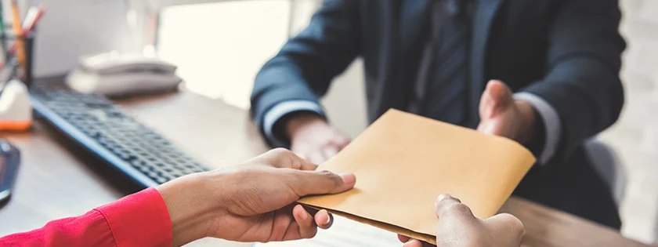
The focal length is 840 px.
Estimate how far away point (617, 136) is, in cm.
225.0
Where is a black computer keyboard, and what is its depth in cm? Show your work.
Location: (113, 135)
Edges: (30, 91), (201, 171)
Size in pixels = √((201 − 30)² + (171 − 91)²) = 189 px
Physical size ≈ 30.2 cm
Distance from the camera = focal length × physical size ÷ size in pixels = 840 × 30.2 ÷ 189 = 134.2 cm
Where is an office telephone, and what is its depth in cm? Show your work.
Location: (122, 74)
Edges: (66, 77), (178, 77)
Size in pixels = 178 − 66 = 112 px
Physical size ≈ 22.3 cm
Distance from the camera = focal length × physical size ÷ size in pixels = 840 × 22.3 ÷ 112 = 167.2 cm
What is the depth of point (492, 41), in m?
1.63
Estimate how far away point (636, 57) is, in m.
2.16
